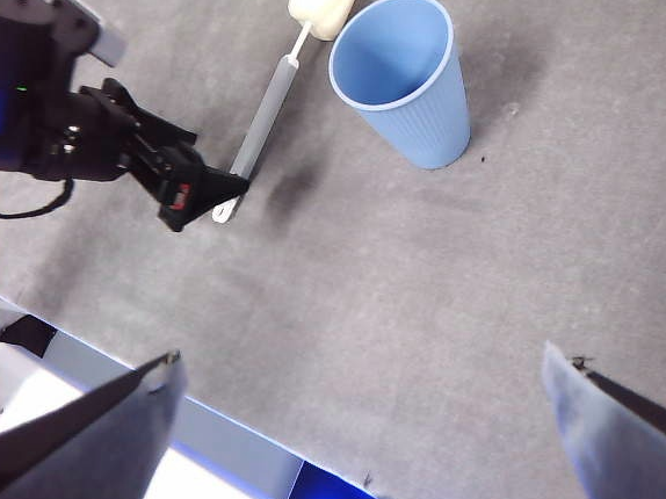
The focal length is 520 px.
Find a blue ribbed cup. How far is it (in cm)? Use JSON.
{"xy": [396, 69], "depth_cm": 37.6}
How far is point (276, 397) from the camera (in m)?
0.40
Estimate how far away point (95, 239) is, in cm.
53.5
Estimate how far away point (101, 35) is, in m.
0.32
